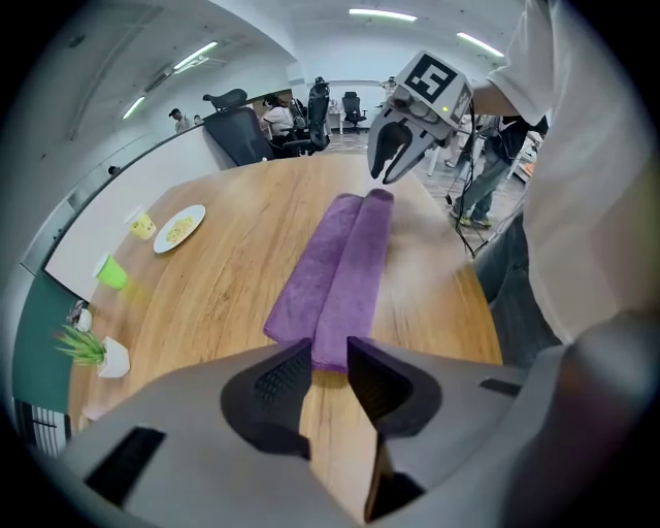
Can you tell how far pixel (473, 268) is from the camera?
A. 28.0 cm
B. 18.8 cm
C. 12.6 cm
B.
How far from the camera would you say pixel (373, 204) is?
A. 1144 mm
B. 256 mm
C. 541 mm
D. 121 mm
B.
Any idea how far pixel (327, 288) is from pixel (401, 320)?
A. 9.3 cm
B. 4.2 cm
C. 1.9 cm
A.
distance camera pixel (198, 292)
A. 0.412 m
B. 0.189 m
B.
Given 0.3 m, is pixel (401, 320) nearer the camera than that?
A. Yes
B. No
A.
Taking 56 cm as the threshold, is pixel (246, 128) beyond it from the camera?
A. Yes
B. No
A.
